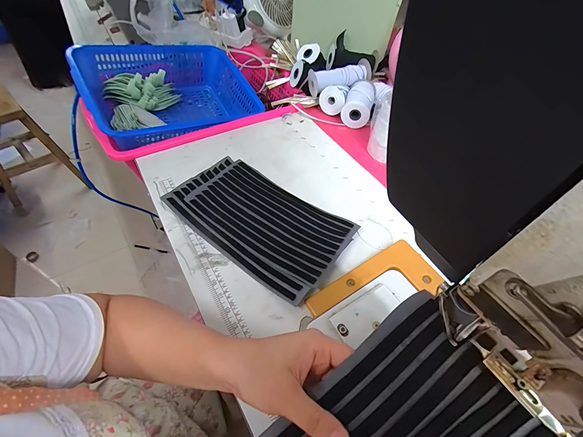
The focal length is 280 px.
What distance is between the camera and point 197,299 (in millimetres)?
415

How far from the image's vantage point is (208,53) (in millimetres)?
820

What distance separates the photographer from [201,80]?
87.3cm

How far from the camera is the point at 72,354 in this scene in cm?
25.7

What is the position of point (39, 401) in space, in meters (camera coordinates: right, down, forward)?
(-0.182, 0.132, 0.206)

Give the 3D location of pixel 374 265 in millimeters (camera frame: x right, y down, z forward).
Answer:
(133, 75, 453)

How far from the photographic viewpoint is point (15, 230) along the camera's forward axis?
1392mm

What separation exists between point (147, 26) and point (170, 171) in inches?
21.07

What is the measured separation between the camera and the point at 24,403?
7.71 inches

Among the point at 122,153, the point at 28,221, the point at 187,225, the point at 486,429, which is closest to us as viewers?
the point at 486,429

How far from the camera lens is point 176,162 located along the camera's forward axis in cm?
60.4

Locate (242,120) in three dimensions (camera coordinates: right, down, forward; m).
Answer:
(-0.118, -0.239, 0.689)

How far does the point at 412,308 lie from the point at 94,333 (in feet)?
1.009

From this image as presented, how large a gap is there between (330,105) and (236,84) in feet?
0.999

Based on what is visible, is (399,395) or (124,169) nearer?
(399,395)

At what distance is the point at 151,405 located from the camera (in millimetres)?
380

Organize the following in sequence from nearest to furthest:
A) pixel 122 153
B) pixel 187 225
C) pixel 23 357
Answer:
pixel 23 357 → pixel 187 225 → pixel 122 153

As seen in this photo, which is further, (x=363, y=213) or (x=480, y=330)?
(x=363, y=213)

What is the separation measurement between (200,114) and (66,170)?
1.148 metres

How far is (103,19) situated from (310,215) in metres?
0.943

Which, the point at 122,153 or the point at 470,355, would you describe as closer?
the point at 470,355

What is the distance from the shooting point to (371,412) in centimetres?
20.9

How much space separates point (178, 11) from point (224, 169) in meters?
0.819
